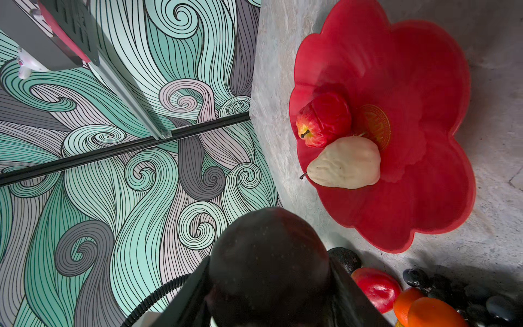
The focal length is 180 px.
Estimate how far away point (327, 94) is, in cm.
25.2
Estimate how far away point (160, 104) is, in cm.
63.7
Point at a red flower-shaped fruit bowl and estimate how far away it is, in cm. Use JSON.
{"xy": [396, 68], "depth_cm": 18.4}
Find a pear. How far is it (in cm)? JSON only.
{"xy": [346, 166], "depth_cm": 21.7}
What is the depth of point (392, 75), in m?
0.19
